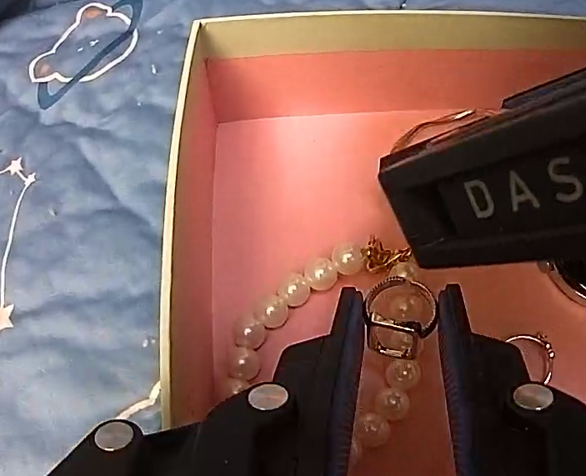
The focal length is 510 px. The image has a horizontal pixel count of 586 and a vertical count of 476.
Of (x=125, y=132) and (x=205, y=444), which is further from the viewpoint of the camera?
(x=125, y=132)

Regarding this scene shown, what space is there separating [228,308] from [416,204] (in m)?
0.087

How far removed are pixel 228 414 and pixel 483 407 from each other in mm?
42

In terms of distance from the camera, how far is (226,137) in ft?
0.606

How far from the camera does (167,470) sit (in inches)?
2.98

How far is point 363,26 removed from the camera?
150 mm

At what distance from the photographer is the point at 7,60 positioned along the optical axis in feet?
0.658

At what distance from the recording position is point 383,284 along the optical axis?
0.152m

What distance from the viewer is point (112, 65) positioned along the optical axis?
201mm

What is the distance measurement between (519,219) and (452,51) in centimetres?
11.5

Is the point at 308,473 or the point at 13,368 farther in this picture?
the point at 13,368

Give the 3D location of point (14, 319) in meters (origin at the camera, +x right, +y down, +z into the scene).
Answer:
(-0.092, 0.029, 0.148)

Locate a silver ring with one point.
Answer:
[398, 325]

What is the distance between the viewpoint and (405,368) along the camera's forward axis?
142 mm

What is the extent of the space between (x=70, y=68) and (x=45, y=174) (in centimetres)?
5.5

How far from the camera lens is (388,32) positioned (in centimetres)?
15.3

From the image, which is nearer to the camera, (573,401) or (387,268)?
(573,401)

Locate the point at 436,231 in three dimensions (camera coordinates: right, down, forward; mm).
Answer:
(23, -1, 82)
